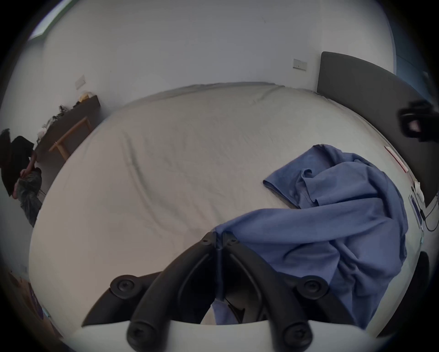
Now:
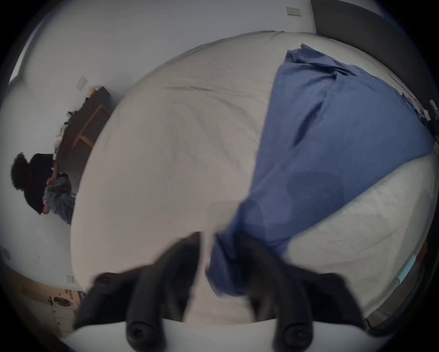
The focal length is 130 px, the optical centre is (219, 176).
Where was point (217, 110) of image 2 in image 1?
[126, 235]
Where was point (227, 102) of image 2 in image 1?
[137, 227]
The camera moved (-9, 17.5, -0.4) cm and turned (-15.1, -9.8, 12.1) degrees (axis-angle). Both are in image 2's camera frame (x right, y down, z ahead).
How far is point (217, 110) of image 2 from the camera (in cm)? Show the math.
Match in image 1: (126, 235)
Lens distortion: too large to triangulate
Depth ~ 19.5 cm
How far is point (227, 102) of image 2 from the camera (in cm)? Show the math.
Match in image 1: (137, 227)
Lens distortion: too large to triangulate
Depth ~ 19.7 cm
